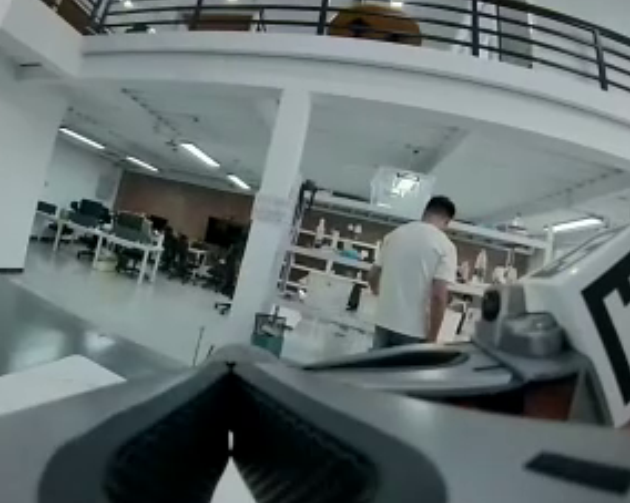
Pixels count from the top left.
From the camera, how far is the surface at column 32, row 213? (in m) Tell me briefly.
Approximately 3.69 meters.
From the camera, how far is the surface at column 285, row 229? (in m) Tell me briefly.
Approximately 2.43 meters.
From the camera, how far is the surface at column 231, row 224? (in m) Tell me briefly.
Approximately 5.10 meters.
